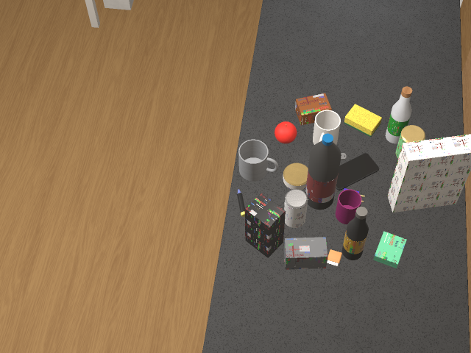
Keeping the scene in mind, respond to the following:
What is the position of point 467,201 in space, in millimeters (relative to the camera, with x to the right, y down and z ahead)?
(844, 90, 2714)

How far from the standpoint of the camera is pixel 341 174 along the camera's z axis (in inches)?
91.49

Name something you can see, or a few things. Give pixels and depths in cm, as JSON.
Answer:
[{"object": "box", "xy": [264, 225], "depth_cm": 203.8}, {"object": "bottle", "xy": [399, 116], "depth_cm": 227.9}]

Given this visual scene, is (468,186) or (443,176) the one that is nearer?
(443,176)

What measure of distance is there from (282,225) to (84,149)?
1574 mm

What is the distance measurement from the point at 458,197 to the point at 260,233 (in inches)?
24.50

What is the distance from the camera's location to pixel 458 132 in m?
2.41

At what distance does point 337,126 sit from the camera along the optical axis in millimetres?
2361

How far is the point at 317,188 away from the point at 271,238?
207mm

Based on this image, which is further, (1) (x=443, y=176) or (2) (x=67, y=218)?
(2) (x=67, y=218)

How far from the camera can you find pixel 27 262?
122.68 inches

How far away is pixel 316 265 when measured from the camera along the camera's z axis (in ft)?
7.02

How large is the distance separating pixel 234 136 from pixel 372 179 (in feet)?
4.01

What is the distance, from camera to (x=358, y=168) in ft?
7.66

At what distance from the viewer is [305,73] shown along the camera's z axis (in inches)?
100.77

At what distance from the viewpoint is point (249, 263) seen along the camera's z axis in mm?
2172

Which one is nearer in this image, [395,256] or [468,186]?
[395,256]

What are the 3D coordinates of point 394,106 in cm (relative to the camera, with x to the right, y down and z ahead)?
(48.6, -21.5, 228.8)
